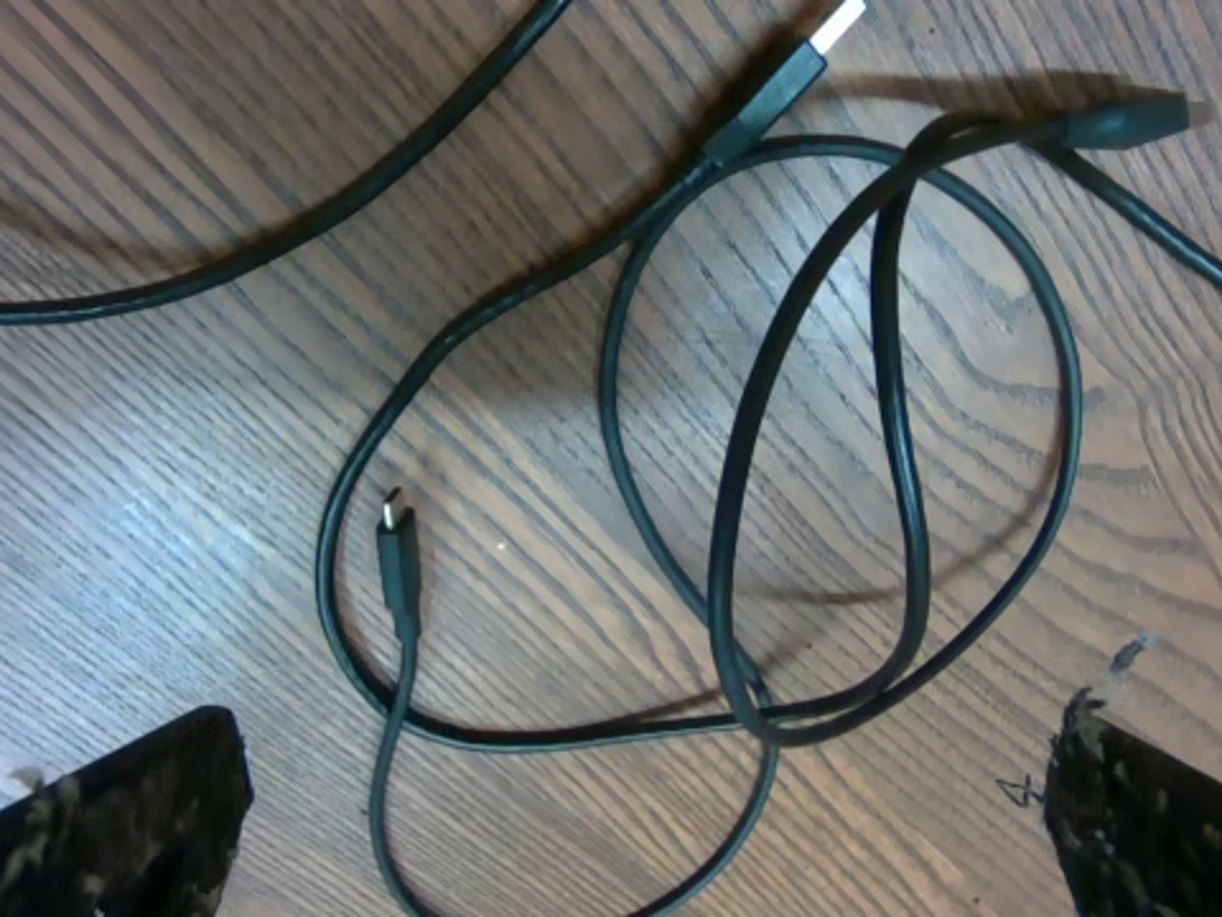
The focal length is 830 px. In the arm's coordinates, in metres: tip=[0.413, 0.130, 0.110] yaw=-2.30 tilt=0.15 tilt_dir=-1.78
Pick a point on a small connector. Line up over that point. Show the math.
Small connector: at (398, 526)
Spot straight below the gripper: (589, 423)
Gap right in the picture ≈ -0.047 m
Gap up in the picture ≈ -0.024 m
Picture right, in the arm's axes = (cos(yaw), sin(yaw)) = (cos(-2.30), sin(-2.30)) = (-0.666, -0.746)
Picture up, in the arm's axes = (-sin(yaw), cos(yaw)) = (0.746, -0.666)
Move = gap right * picture right + gap up * picture up = -0.047 * (-0.666, -0.746) + (-0.024) * (0.746, -0.666) = (0.013, 0.051) m
Goal = tip + move = (0.413, 0.130) + (0.013, 0.051) = (0.426, 0.181) m
Length of the move = sqrt(0.013^2 + 0.051^2) = 0.053 m
Lined up before the move (within 0.02 m)? 0.053 >= 0.02, so no
